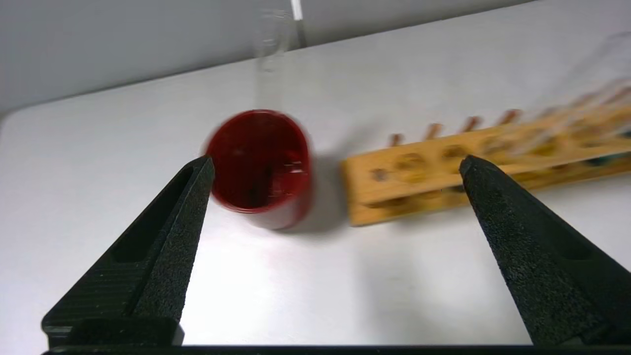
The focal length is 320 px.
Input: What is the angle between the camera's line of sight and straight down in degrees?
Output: 21 deg
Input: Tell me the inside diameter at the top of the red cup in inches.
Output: 3.0 in
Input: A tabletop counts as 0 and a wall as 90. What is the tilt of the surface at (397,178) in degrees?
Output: 5 deg
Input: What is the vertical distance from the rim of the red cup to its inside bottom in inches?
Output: 3.4 in
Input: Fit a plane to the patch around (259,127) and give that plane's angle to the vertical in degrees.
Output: 6 deg
